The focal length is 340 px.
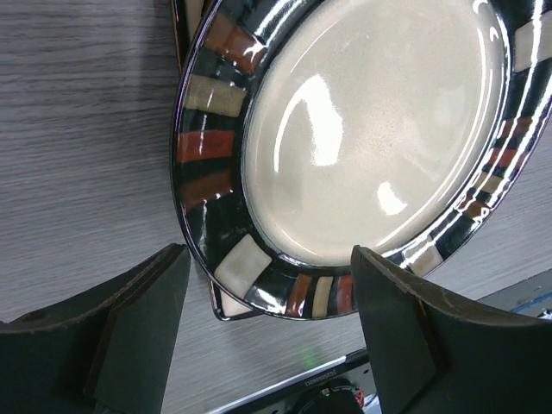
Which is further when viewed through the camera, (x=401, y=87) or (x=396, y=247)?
(x=396, y=247)

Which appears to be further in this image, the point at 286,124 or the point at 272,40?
the point at 286,124

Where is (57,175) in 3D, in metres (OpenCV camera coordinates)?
(-0.095, -0.015, 0.146)

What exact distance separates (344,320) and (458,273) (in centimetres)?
13.2

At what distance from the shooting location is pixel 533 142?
0.685ft

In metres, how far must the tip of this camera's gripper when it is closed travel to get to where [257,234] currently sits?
0.024

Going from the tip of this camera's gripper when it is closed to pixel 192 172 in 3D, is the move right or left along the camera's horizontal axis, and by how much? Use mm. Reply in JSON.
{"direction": "left", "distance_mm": 29}

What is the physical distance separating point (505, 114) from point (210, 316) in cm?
22.4

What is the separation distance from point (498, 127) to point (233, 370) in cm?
25.5

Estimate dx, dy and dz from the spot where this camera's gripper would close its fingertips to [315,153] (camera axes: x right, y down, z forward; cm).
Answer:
(2.3, -4.6, 2.2)

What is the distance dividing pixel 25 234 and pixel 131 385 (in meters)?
0.106

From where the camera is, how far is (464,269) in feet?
1.097

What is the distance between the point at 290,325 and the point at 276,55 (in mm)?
204

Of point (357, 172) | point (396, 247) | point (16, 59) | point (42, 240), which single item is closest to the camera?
point (16, 59)

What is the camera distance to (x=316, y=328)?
0.929ft

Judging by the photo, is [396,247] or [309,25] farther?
[396,247]

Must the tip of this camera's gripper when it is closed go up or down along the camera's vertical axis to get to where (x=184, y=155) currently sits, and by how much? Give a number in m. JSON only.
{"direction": "up", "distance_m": 0.038}

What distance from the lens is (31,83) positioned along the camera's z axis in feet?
0.412

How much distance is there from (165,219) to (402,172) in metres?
0.138

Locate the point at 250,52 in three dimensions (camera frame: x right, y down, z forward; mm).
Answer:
(-9, -56, 121)

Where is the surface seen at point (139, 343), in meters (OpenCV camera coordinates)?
(-0.038, 0.037, 0.092)

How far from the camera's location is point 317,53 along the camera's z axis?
0.475 feet

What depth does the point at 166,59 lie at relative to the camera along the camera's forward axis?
0.457ft

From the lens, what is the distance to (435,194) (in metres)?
0.220

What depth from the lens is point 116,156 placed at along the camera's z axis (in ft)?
0.496

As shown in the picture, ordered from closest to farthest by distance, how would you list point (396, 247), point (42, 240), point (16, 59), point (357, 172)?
point (16, 59), point (42, 240), point (357, 172), point (396, 247)

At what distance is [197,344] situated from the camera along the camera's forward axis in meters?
0.236
